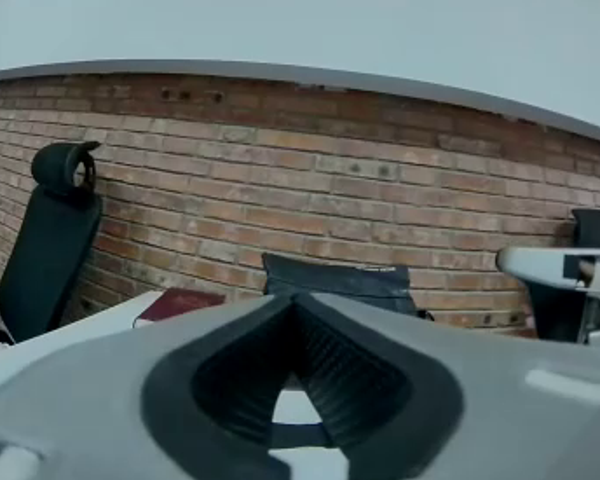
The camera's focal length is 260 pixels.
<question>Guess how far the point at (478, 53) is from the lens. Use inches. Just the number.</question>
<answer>20.7</answer>
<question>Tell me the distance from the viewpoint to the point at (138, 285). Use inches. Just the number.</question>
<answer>30.5</answer>
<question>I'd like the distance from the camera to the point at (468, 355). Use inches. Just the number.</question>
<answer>2.6</answer>
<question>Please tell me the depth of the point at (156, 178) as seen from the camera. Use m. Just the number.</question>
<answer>0.743</answer>
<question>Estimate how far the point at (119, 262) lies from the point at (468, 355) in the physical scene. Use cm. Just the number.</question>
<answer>94.3</answer>
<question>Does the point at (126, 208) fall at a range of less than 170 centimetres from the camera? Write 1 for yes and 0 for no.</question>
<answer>1</answer>
